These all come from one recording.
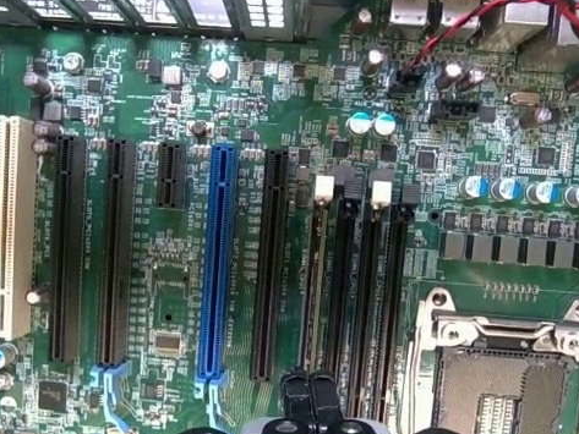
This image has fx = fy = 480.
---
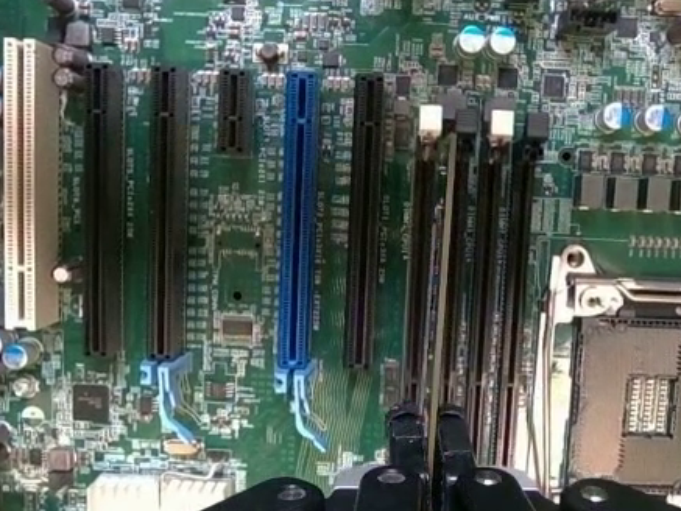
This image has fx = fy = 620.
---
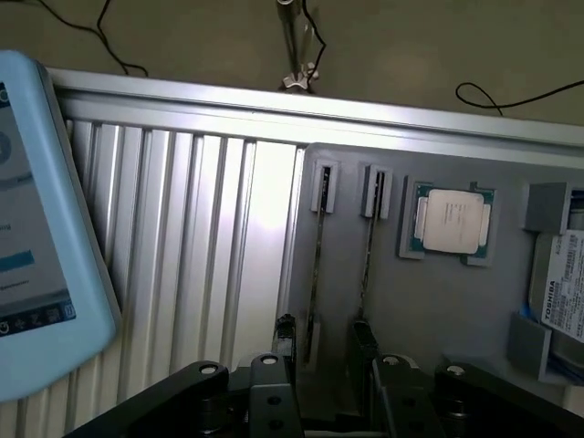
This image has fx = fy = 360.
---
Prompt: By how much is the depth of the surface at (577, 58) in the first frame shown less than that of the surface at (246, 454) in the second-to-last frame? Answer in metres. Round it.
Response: 0.03 metres.

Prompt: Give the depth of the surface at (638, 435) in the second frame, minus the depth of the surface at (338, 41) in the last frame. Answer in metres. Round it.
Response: -0.90 metres.

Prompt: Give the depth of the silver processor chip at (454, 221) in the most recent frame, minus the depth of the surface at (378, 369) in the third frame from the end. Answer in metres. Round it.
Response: 0.05 metres.

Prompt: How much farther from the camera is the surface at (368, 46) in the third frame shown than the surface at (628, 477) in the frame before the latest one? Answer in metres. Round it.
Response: 0.90 metres.

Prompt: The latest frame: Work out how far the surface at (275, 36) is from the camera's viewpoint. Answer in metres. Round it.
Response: About 1.09 metres.

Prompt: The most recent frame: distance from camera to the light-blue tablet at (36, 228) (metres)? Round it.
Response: About 0.24 metres.

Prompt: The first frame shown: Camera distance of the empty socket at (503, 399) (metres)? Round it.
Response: About 0.19 metres.

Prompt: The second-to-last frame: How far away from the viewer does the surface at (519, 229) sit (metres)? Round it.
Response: About 0.19 metres.

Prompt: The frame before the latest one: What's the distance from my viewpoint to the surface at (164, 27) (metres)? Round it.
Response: About 0.19 metres.

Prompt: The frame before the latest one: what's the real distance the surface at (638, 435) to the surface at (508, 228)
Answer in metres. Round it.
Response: About 0.08 metres.

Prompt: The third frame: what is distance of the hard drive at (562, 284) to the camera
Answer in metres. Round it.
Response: About 0.22 metres.

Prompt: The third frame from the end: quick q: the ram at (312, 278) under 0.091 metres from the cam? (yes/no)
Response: No.

